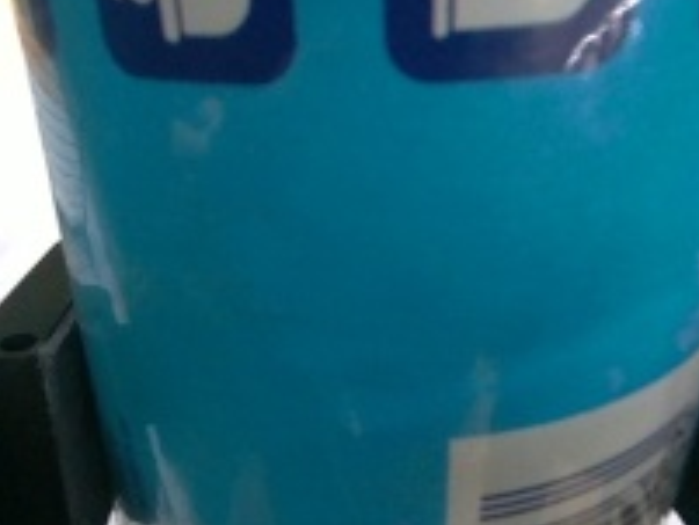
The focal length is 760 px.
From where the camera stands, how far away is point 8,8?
0.355 m

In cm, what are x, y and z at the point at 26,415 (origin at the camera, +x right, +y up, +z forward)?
(-3.3, -1.5, 7.5)

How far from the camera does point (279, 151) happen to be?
50 mm

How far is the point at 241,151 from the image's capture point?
51 millimetres

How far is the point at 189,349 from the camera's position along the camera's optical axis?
60 millimetres

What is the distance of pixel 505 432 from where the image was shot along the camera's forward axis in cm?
6.1

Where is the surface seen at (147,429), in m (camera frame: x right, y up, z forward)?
(-0.018, -0.015, 0.068)

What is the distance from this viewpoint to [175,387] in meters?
0.063

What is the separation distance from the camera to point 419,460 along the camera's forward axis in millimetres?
61

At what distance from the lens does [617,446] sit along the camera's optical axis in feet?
0.217

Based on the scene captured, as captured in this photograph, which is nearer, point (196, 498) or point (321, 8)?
point (321, 8)

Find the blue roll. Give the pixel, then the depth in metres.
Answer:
[405, 272], 0.053 metres

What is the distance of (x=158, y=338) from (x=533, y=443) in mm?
32

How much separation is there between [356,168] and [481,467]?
2.8cm

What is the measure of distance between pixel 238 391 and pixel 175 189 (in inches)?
0.67

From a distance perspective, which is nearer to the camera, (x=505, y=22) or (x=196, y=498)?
(x=505, y=22)
